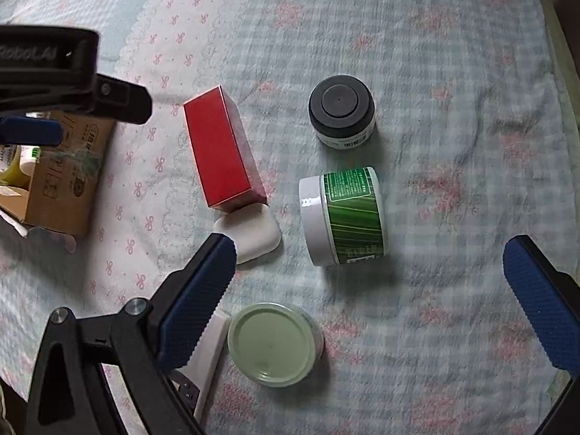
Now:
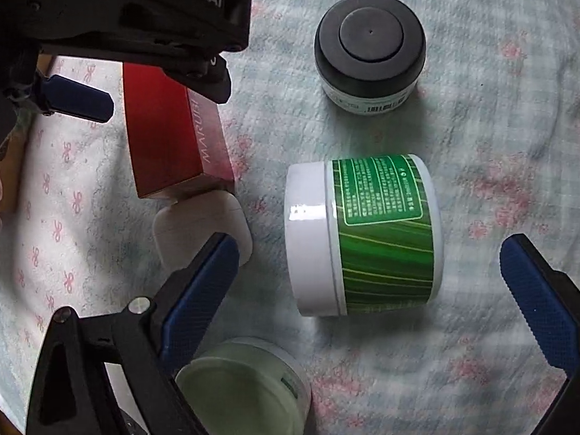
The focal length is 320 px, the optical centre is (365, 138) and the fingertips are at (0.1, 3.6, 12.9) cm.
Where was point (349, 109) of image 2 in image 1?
[333, 146]
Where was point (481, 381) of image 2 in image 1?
[446, 325]
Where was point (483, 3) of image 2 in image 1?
[421, 63]
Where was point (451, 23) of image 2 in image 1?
[398, 82]
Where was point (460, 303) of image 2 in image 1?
[417, 262]
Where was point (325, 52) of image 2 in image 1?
[314, 113]
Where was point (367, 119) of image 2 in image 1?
[345, 152]
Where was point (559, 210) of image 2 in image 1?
[485, 197]
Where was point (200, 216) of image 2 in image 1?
[247, 220]
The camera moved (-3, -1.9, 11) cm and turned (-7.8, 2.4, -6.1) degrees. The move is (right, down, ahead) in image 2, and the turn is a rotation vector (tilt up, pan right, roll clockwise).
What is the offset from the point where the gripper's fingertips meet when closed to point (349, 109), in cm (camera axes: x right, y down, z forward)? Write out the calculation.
Match in image 1: (333, 146)
Lens distortion: small
Corrected for the turn = (333, 146) rotated by (7.8, -2.4, 6.1) degrees = (321, 98)
Disparity in x = 321 - 349 = -28 px
Pixels from centre = 321 - 365 = -44 px
Depth = (focal length * move right - pixels from centre * move ahead) / disparity = (320 * (-3) - (-44) * 11) / (-28) = (-960 - (-484)) / (-28) = -476 / (-28) = 17.0 cm
Right of the camera = (x - centre x) * depth / focal length = (349 - 365) * 17.0 / 320 = -0.8 cm
Down from the camera = (y - centre y) * depth / focal length = (109 - 138) * 17.0 / 320 = -1.5 cm
Offset = (right, down, depth) - fingertips = (-0.8, -1.5, 17.0) - (0.1, 3.6, 12.9) = (-0.9, -5.1, 4.1) cm
Between the fingers? no
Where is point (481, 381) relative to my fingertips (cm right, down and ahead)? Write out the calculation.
Match in image 1: (446, 325)
Lens distortion: too large to triangulate
Estimated depth ≈ 14.8 cm
Right of the camera ≈ 7.3 cm
Down from the camera ≈ 15.3 cm
Offset = (right, down, depth) - fingertips = (7.3, 15.3, 14.8) - (0.1, 3.6, 12.9) = (7.2, 11.7, 1.9) cm
Between the fingers? no
